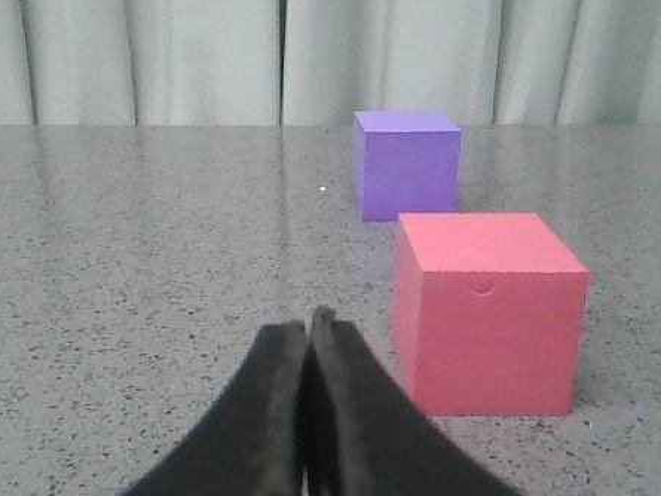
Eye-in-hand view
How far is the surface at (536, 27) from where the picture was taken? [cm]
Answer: 69.2 cm.
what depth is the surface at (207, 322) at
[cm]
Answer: 34.5 cm.
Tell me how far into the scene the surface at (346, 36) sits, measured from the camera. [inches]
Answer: 27.8 in.
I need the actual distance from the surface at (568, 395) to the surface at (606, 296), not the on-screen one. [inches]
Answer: 4.5 in.
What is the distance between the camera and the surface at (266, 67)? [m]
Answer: 0.706 m.
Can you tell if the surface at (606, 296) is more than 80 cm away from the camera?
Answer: No.
